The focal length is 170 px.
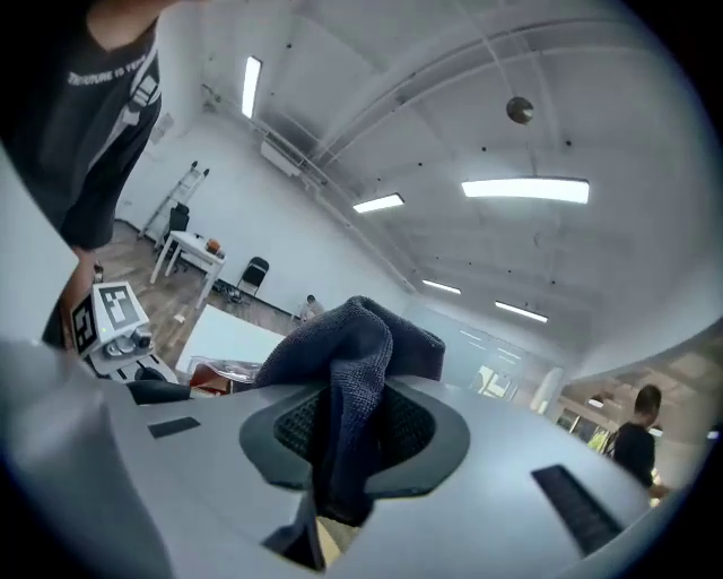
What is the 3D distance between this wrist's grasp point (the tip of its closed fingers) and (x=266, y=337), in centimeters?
110.8

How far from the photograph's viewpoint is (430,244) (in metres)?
4.479

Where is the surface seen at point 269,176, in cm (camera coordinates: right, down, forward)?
(-202.7, -250.8, 320.3)

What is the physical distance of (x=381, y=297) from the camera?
18.266 feet

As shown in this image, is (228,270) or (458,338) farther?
(458,338)

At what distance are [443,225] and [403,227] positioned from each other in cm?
119.1

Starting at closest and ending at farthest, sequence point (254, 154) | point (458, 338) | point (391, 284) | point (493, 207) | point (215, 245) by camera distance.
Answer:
point (215, 245) < point (493, 207) < point (254, 154) < point (458, 338) < point (391, 284)

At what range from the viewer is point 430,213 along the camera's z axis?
3.379 m

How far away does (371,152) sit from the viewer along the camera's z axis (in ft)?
8.544

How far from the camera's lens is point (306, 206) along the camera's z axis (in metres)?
3.804

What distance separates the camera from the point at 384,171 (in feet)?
9.623

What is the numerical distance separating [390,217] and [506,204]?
109.85 inches

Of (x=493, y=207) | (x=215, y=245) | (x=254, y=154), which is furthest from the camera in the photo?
(x=254, y=154)

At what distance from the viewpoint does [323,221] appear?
13.466ft

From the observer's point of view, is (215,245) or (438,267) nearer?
(215,245)

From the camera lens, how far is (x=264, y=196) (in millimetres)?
3274

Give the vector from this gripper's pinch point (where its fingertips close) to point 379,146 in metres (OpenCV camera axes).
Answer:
(0.347, -2.466, 2.308)

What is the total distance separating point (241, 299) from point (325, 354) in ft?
12.651

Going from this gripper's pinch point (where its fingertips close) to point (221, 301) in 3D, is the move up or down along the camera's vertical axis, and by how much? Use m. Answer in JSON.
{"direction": "down", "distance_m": 0.188}

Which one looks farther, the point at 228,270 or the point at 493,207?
the point at 228,270

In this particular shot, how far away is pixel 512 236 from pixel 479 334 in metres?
2.808

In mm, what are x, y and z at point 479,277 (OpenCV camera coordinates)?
(3507, -297, 4366)

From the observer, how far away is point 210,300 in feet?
7.539

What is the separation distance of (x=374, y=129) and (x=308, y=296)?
3.833 m

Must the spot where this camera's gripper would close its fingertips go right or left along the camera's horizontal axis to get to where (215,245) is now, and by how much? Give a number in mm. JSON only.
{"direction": "left", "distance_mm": 1920}

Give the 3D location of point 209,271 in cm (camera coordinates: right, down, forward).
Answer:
(-313.7, -33.3, 290.0)

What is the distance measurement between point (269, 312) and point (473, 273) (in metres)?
5.500
